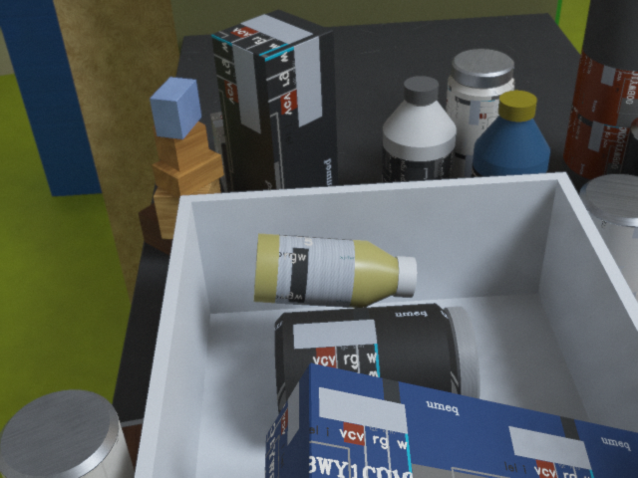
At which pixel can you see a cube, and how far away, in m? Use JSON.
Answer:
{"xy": [183, 148], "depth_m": 0.654}

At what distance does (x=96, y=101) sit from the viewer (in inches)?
57.69

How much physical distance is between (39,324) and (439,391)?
5.632 feet

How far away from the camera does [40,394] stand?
5.768ft

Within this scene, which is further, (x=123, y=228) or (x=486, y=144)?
(x=123, y=228)

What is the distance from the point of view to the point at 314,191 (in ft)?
1.977

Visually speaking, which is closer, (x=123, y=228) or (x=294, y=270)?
(x=294, y=270)

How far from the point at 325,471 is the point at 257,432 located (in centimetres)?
22.6

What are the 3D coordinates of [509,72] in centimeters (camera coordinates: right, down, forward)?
(16.9, -14.8, 69.4)

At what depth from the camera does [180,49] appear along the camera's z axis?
1.168 meters

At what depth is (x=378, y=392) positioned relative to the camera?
1.287 feet

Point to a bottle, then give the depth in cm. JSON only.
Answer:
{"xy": [329, 272], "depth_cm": 54.3}

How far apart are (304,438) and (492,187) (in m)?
0.306

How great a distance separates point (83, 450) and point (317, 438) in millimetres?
137

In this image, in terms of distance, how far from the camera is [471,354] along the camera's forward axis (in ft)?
1.696

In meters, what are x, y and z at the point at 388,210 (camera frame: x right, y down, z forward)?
(0.054, -0.022, 0.613)

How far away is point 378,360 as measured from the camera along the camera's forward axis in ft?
1.682

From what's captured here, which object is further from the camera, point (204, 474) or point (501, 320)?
point (501, 320)

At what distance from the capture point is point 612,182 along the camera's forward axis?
23.37 inches
